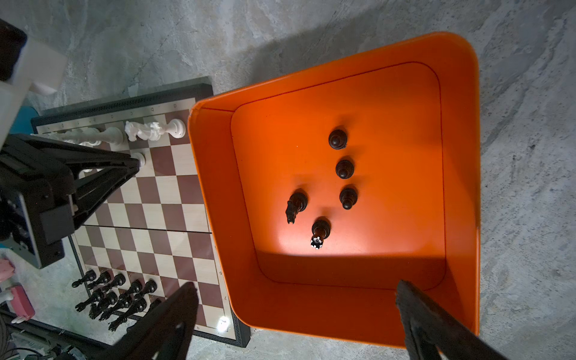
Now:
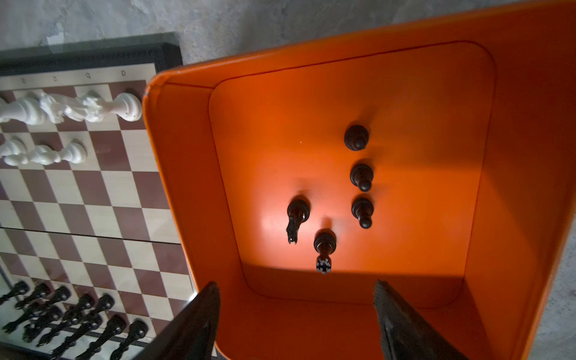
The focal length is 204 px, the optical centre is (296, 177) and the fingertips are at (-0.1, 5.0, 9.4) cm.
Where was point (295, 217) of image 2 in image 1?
[292, 203]
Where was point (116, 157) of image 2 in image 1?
[166, 165]
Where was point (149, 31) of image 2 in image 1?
[192, 77]
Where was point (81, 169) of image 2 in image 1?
[142, 176]
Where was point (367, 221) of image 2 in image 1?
[348, 203]
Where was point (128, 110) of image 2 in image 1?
[177, 130]
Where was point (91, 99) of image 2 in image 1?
[155, 123]
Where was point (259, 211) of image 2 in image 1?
[268, 204]
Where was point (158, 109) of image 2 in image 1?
[196, 126]
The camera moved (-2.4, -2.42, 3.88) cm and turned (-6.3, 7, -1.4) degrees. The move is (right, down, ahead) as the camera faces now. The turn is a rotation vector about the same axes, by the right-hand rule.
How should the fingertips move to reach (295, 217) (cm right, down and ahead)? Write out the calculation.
In image 1: (292, 203)
Lens distortion: small
Without the rotation = (292, 203) rotated by (6.3, -7, 1.4) degrees = (267, 180)
Disparity in y = 180 - 217 = -37 px
Pixels from centre = 180 - 177 = 3 px
Depth = (focal length · move down - pixels from centre · move ahead) / disparity = (204 · (-2.42) - 3 · 3.88) / (-37) = (-493.68 - 11.64) / (-37) = -505.32 / (-37) = 13.7 cm
Right of the camera = (x - centre x) · depth / focal length = (295 - 296) · 13.7 / 204 = -0.1 cm
Down from the camera = (y - centre y) · depth / focal length = (217 - 177) · 13.7 / 204 = 2.7 cm
From the fingertips = (right, down, depth) - fingertips = (-0.1, 2.7, 13.7) - (-0.1, 5.0, 9.4) = (0.0, -2.3, 4.3) cm
Between the fingers? no
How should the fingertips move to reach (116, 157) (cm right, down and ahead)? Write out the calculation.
In image 1: (166, 165)
Lens distortion: small
Without the rotation = (166, 165) rotated by (6.3, -7, 1.4) degrees = (126, 136)
Disparity in y = 136 - 157 = -21 px
Pixels from centre = 136 - 177 = -41 px
Depth = (focal length · move down - pixels from centre · move ahead) / disparity = (204 · (-2.42) - (-41) · 3.88) / (-21) = (-493.68 - (-159.08)) / (-21) = -334.6 / (-21) = 15.9 cm
Right of the camera = (x - centre x) · depth / focal length = (116 - 296) · 15.9 / 204 = -14.0 cm
Down from the camera = (y - centre y) · depth / focal length = (157 - 177) · 15.9 / 204 = -1.6 cm
From the fingertips = (right, down, depth) - fingertips = (-14.0, -1.6, 15.9) - (-0.1, 5.0, 9.4) = (-13.9, -6.6, 6.5) cm
Between the fingers? no
